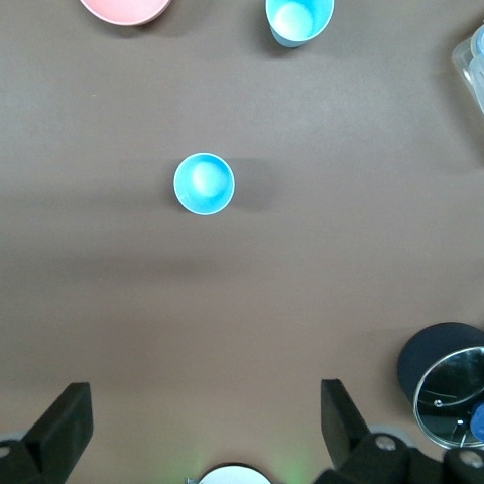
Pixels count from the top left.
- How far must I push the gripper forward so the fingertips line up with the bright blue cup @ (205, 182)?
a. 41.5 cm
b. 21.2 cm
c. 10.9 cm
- a
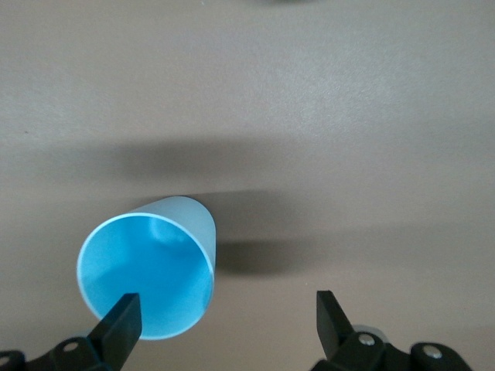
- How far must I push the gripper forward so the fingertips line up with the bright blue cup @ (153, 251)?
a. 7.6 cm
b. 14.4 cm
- a
